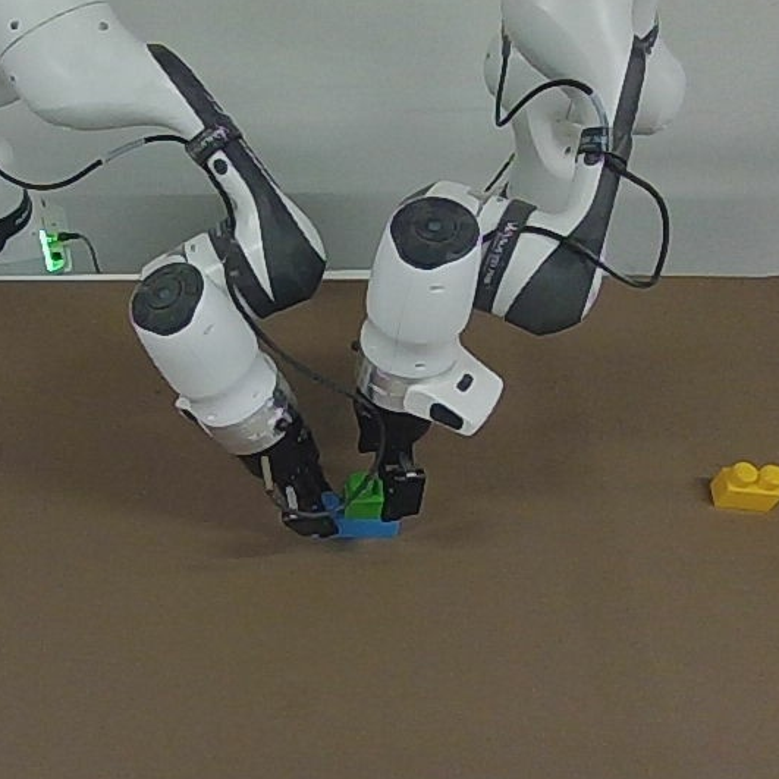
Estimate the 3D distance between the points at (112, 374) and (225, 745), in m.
0.492
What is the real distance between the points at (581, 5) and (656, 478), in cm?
54.4
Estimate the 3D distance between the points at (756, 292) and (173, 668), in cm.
94.4
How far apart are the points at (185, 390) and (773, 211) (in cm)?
178.0
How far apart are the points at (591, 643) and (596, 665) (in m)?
0.024
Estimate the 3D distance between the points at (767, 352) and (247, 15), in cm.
103.5
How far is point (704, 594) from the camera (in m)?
0.969
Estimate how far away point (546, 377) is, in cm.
114.6
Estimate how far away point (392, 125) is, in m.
1.783
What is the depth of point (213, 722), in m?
0.882
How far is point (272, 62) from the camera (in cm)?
167.0
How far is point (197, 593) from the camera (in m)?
0.964
